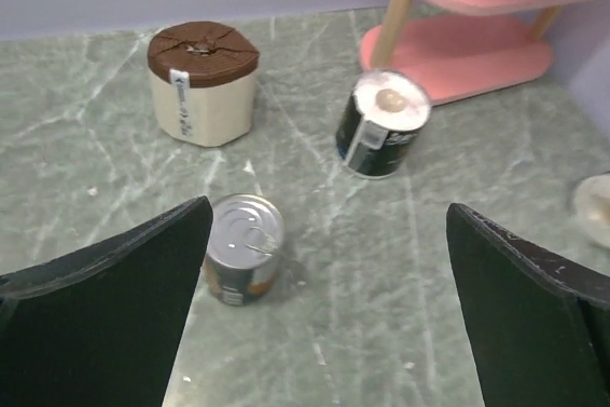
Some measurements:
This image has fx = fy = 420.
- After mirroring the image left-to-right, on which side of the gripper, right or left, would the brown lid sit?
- right
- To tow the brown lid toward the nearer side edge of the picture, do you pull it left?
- yes
